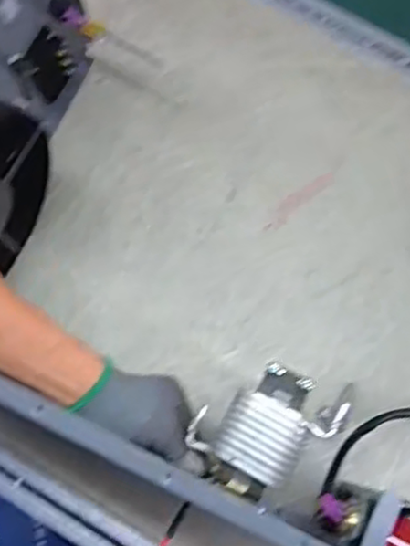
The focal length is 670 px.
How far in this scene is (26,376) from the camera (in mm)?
543

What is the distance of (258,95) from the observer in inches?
31.96

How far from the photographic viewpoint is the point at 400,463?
2.289 ft

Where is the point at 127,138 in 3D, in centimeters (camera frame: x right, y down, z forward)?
(-9.1, -15.9, 80.1)

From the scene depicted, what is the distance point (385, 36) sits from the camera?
82.8 centimetres

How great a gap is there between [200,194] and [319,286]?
0.175m

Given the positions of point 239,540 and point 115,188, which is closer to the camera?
point 239,540

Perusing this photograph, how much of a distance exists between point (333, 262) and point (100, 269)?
262mm

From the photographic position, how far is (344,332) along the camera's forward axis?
2.396 feet

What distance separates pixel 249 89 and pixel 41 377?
44.6 centimetres

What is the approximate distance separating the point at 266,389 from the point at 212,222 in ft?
0.890

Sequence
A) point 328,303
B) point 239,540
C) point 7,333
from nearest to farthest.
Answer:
point 7,333, point 239,540, point 328,303

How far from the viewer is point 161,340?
29.25 inches

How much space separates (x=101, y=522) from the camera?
69.9cm

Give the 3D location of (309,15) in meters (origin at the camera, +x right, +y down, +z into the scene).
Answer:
(0.131, -0.323, 0.839)

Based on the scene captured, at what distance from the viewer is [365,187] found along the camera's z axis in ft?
2.529

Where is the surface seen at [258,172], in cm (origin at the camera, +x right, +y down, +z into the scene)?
(6.4, -11.8, 78.7)

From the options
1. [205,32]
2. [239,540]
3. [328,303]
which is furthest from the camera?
[205,32]

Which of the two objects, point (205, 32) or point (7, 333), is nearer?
point (7, 333)

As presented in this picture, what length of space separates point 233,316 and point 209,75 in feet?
0.977

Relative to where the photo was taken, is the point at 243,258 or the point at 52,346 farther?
the point at 243,258

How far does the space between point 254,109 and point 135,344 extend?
31.4 cm

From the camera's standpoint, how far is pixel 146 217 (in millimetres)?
781
